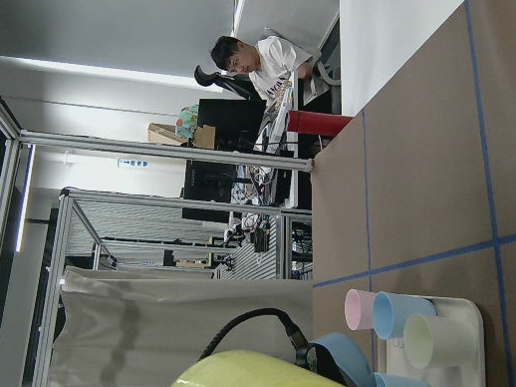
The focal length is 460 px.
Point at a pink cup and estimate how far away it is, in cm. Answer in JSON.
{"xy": [359, 301], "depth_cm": 86.0}
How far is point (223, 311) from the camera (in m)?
1.883
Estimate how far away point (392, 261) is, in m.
0.920
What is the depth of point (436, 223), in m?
0.778
